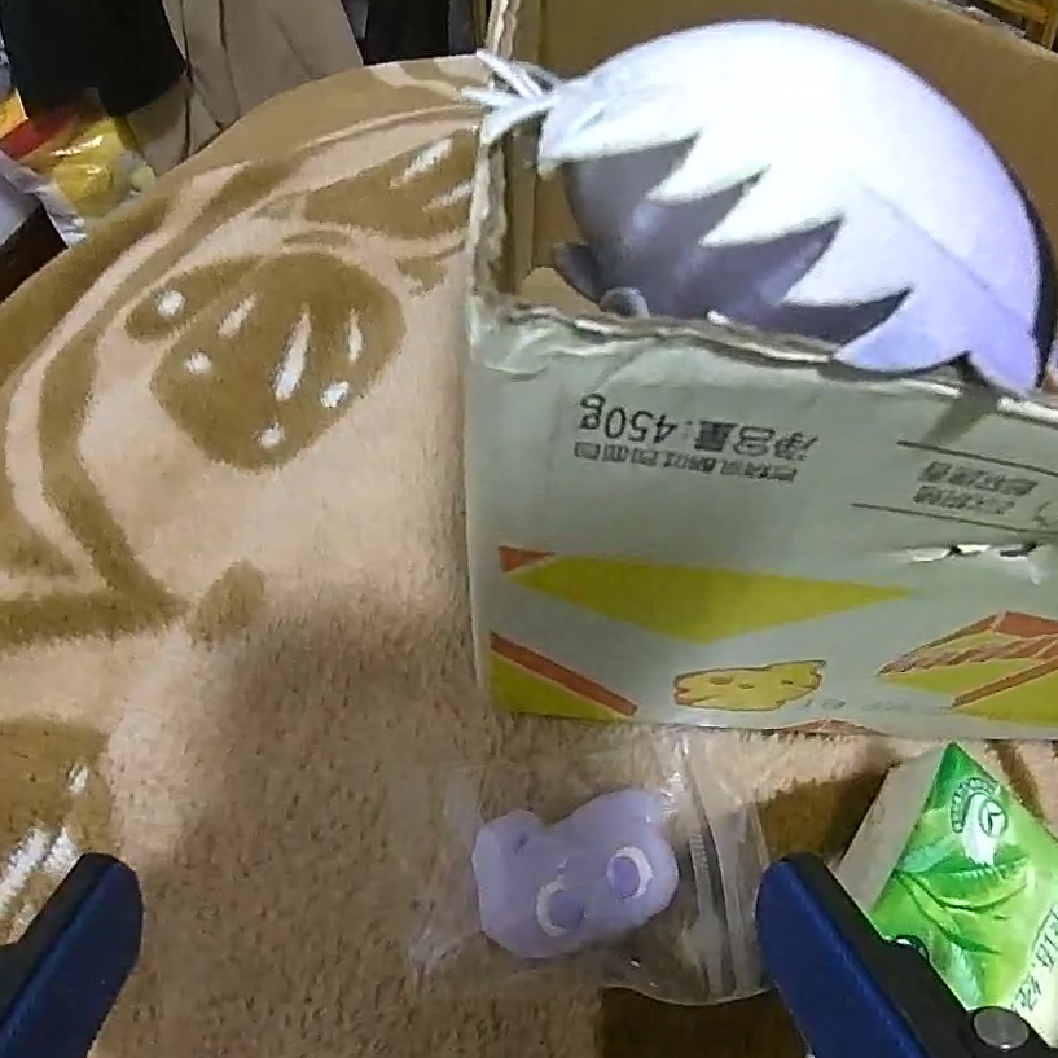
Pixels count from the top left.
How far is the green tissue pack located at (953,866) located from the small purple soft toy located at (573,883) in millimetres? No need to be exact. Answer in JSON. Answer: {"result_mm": 73}
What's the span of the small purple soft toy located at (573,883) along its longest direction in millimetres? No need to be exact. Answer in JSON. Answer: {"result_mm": 39}
